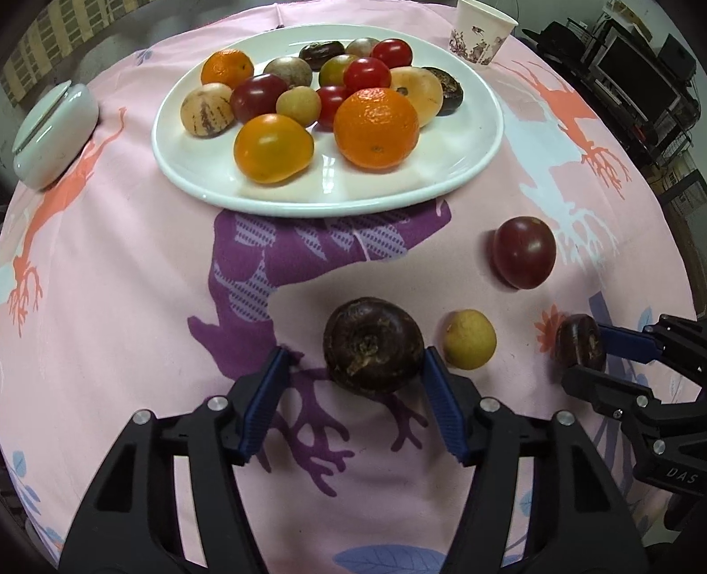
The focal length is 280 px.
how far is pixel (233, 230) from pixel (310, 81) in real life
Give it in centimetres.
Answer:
around 13.3 cm
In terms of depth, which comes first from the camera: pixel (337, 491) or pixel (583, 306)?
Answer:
pixel (337, 491)
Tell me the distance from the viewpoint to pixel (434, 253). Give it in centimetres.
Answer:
around 14.3 cm
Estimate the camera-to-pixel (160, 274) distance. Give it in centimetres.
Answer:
around 12.9 cm
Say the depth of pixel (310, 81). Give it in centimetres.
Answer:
around 16.4 cm
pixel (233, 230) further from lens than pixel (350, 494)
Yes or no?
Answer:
yes
